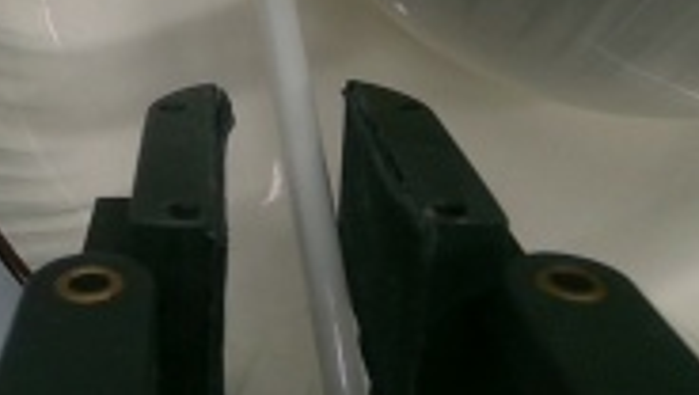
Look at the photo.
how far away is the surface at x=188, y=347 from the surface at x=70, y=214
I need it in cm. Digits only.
4.9
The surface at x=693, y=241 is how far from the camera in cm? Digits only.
14.6
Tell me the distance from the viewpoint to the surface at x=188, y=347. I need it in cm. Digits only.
7.4
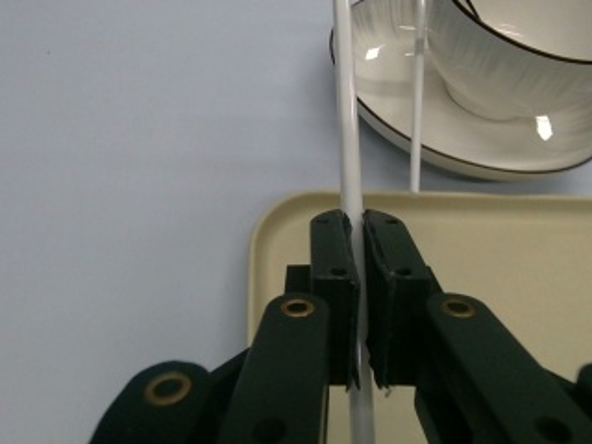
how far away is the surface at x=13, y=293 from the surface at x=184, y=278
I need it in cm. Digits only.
6.8
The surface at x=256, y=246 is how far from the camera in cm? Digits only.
18.0
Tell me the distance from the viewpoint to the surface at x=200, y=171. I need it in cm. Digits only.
21.5
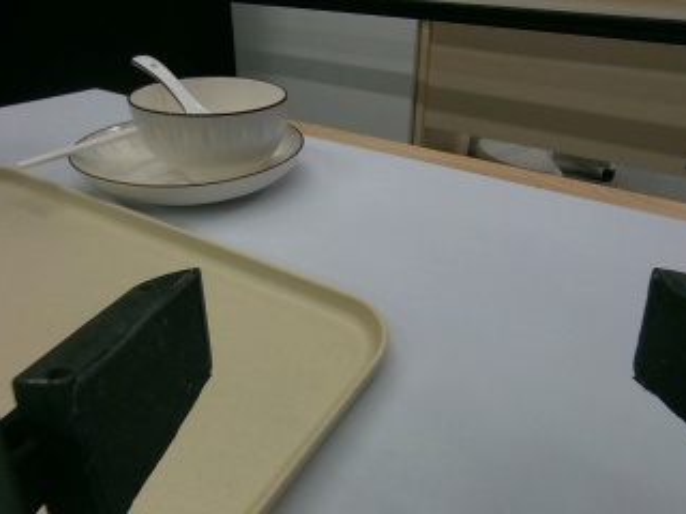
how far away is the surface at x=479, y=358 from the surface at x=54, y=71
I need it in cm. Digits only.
115.7
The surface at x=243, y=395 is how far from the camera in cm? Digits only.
20.2
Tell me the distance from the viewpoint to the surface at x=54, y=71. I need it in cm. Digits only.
104.3
